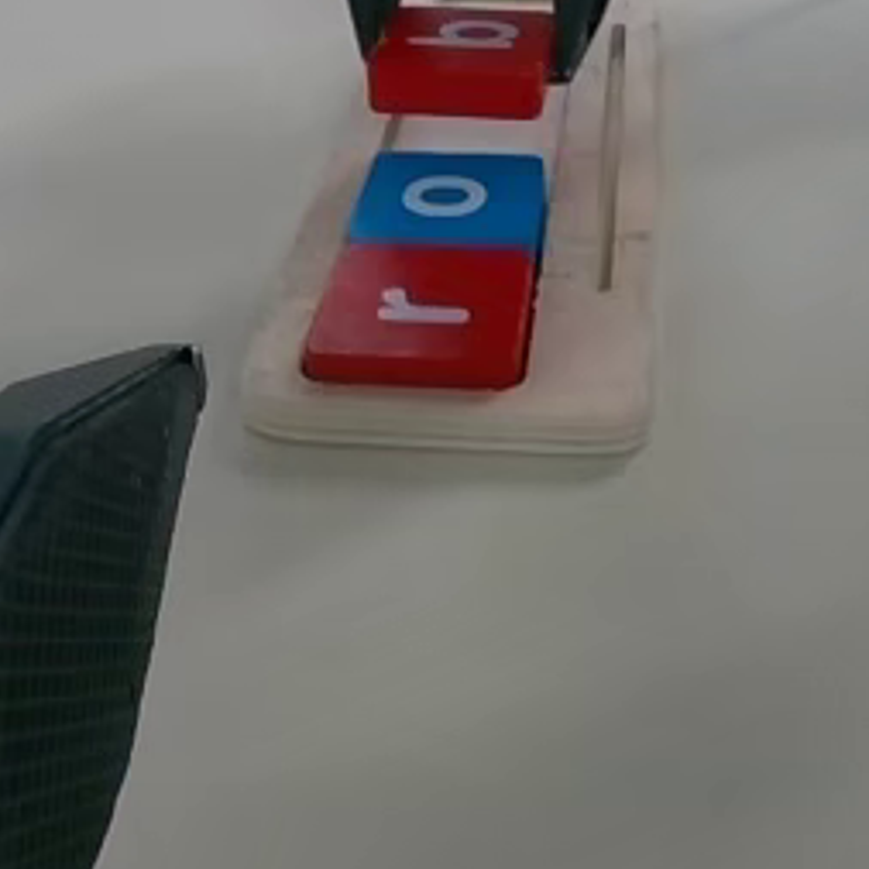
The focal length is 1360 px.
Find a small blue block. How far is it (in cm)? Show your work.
Position in the image: (458, 200)
Endpoints: (362, 193), (543, 206)
Size in the image = √((543 − 362)² + (206 − 193)²) = 181 px
Actual size ≈ 2.9 cm
Distance = focal length × actual size ÷ size in the image = 1360 × 2.9 ÷ 181 = 21.8 cm
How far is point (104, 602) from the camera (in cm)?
8.1
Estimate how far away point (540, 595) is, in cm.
17.0
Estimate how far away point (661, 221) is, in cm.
23.9
